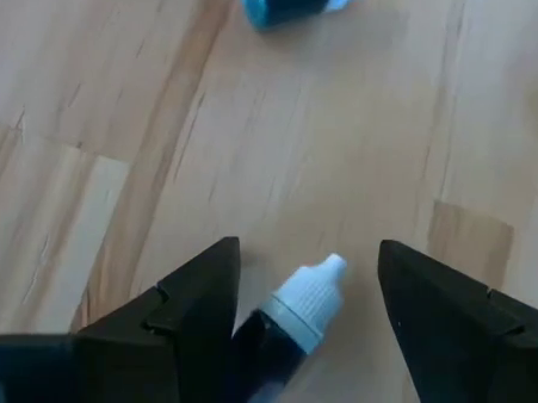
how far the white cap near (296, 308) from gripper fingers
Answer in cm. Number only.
1.5

